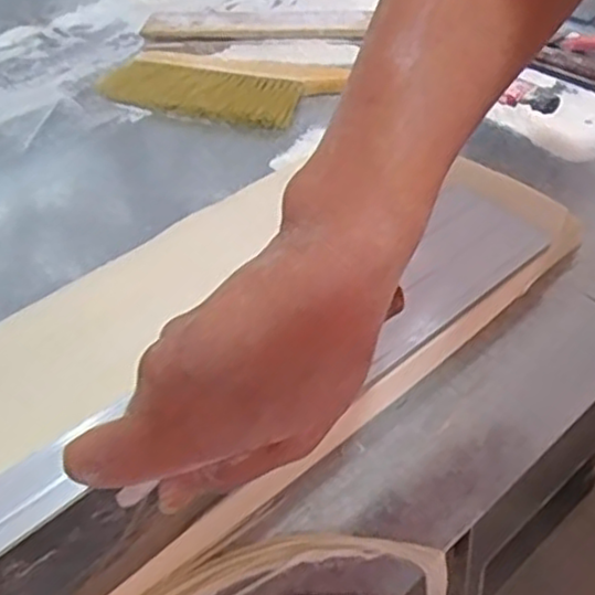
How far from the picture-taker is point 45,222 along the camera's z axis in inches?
25.82

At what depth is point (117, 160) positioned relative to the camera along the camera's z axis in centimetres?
71.9

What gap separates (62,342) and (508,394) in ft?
0.949

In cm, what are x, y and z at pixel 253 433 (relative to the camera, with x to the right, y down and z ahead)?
(-1.6, 5.0, 29.8)

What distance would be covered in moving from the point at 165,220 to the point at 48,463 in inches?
10.88

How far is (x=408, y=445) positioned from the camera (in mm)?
450

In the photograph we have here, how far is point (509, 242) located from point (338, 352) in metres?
0.254

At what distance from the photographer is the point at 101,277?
55.1cm

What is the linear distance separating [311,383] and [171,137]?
500mm

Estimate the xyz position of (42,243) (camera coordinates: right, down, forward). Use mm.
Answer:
(-208, -48, 633)

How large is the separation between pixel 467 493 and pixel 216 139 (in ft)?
1.442

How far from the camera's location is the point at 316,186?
314mm

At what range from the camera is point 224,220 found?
58.1cm

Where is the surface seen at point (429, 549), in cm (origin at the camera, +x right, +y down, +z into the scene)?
(7.0, 12.8, 40.3)

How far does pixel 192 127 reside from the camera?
75.1 cm

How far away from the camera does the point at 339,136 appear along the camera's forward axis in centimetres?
31.7

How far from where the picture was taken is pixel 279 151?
0.694 meters

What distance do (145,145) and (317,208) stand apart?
1.519 ft
